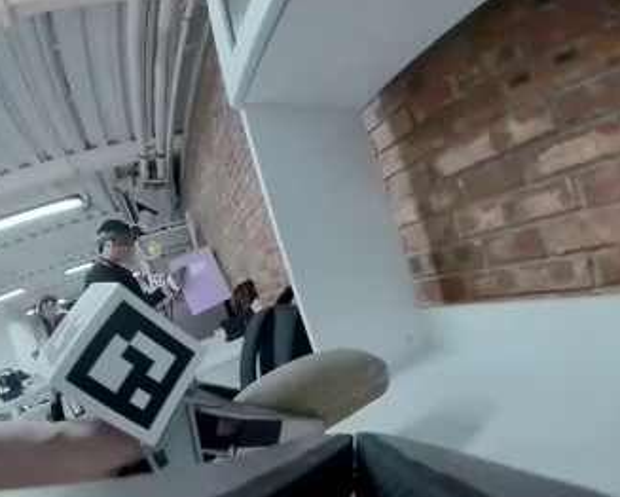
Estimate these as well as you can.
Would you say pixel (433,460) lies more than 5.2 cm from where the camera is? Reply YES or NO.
YES.
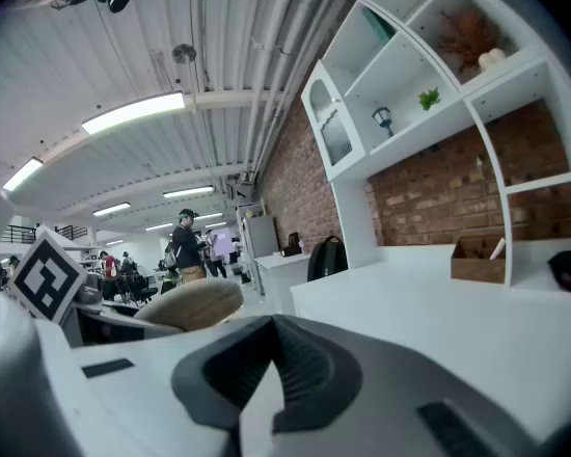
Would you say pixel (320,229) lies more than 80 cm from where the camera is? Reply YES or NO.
YES.
